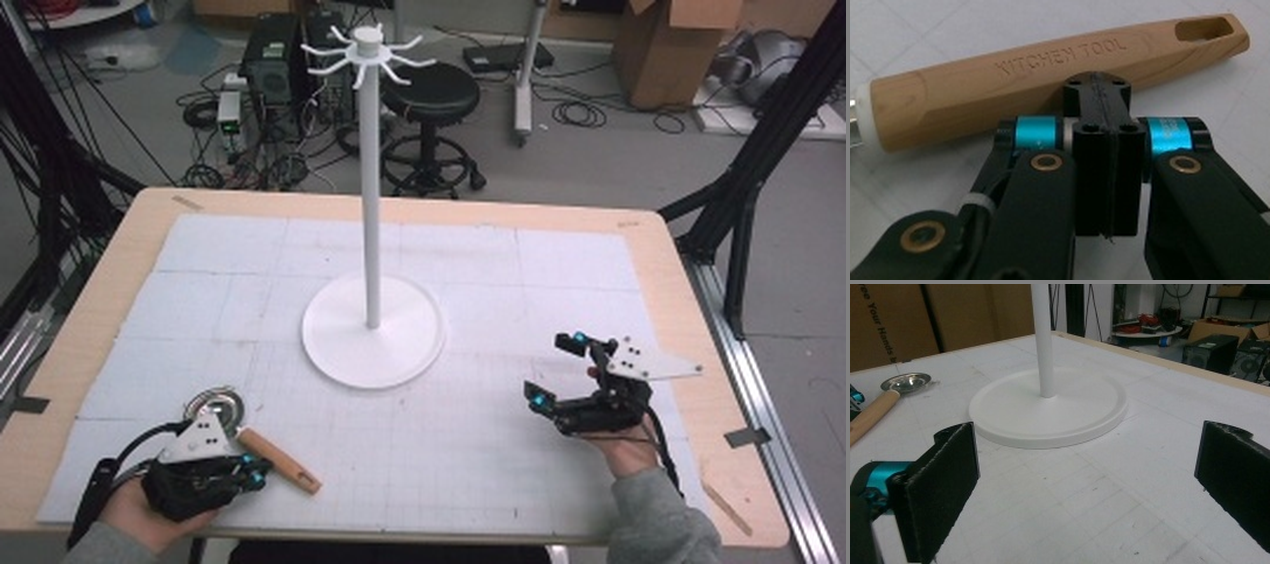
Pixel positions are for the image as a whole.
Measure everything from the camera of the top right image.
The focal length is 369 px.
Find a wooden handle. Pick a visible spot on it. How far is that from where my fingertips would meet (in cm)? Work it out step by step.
Where the fingertips would meet: pixel (1089, 111), depth ≈ 11.4 cm
Wooden handle: pixel (1055, 80), depth ≈ 9.3 cm
Ahead = object depth - fingertip depth = 9.3 - 11.4 = -2.1 cm
Right of the fingertips ≈ -1.0 cm
Down from the fingertips ≈ -0.9 cm
Total distance = sqrt(ahead^2 + right^2 + down^2) = sqrt((-2.1)^2 + (-1.0)^2 + (-0.9)^2) = 2.5 cm
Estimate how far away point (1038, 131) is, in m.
0.078
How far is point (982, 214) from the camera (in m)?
0.061
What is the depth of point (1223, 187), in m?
0.061
